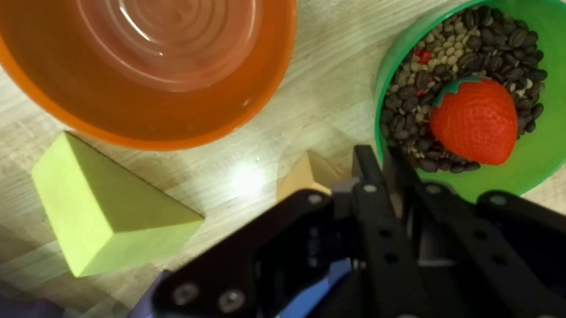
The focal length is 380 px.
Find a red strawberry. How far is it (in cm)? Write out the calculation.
Location: (475, 123)
Endpoints: (437, 100), (517, 137)
Apparent size = sqrt((517 - 437)**2 + (137 - 100)**2) = 88 px
Actual size ~ 4.4 cm
Distance from the camera = focal length * actual size / apparent size = 380 * 4.4 / 88 = 19.0 cm
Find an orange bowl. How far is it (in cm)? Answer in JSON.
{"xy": [186, 120], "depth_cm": 19.2}
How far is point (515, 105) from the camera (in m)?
0.225
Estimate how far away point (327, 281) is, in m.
0.255
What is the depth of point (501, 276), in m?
0.081
